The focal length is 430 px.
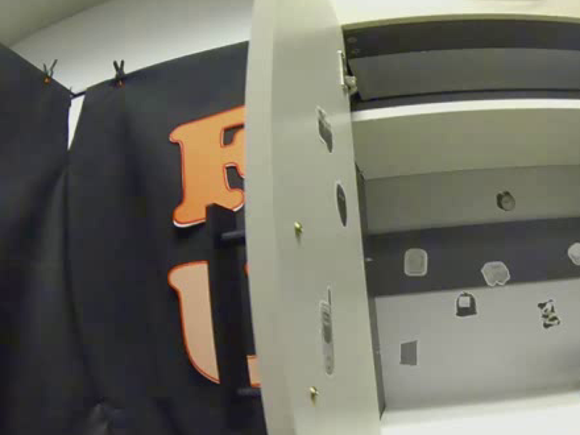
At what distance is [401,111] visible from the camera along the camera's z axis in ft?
1.59

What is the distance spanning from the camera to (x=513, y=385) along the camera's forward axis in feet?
1.76

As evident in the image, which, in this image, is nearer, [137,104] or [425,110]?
[425,110]

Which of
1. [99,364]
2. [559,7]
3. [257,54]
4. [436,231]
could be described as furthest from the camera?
[99,364]

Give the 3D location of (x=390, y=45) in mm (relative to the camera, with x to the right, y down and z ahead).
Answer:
(134, -300, 576)

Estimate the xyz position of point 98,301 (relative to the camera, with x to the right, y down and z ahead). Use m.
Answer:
(-0.499, 0.213, 0.984)

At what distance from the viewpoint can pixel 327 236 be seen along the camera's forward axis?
0.942 ft

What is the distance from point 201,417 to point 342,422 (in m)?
0.77

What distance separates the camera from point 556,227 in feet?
1.93

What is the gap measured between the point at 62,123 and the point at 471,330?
127.8cm

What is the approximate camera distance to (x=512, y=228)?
24.12 inches

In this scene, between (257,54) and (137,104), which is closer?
(257,54)

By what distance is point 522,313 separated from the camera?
0.57 meters

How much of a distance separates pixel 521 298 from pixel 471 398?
20.1 centimetres

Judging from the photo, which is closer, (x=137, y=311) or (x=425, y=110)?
(x=425, y=110)

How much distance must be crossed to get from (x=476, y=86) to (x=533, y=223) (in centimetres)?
30.0

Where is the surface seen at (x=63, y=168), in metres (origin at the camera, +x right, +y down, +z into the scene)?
(-0.672, -0.195, 1.117)

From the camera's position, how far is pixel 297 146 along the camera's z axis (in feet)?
0.83

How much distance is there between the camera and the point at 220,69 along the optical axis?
43.37 inches

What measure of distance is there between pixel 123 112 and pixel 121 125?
0.184 ft

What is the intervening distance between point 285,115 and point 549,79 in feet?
2.06

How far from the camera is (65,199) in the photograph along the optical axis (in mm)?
1092

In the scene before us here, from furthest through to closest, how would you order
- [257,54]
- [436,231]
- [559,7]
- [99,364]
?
[99,364] > [436,231] > [559,7] > [257,54]
